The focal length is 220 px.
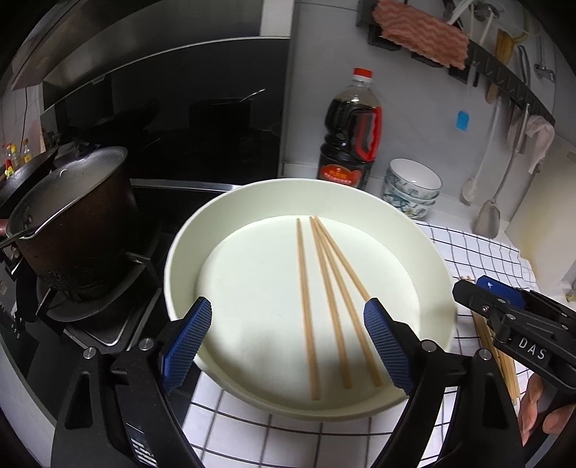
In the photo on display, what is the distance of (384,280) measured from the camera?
25.3 centimetres

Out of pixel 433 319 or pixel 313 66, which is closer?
pixel 433 319

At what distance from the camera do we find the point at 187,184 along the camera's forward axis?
1.396 feet

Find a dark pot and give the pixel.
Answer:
[72, 223]

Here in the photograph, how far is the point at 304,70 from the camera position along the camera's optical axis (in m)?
0.329

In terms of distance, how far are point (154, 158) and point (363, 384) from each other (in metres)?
0.529

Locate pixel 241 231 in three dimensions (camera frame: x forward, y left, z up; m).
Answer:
(0.293, 0.063, 0.013)

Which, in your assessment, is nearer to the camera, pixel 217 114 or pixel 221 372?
pixel 221 372

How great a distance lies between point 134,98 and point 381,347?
545mm

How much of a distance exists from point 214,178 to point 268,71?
0.758ft

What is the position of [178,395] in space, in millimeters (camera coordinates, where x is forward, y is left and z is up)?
(142, 97, -136)

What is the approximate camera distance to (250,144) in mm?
363

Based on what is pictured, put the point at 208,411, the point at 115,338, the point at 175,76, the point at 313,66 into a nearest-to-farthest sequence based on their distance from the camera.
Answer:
the point at 208,411 < the point at 115,338 < the point at 175,76 < the point at 313,66

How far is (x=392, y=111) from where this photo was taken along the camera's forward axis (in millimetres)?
354

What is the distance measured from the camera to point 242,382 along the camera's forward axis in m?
0.154

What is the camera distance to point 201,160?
0.391 m

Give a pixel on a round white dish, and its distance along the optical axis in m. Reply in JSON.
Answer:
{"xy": [187, 248], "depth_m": 0.208}

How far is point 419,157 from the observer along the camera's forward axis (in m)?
0.405

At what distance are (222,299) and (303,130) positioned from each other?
365 mm
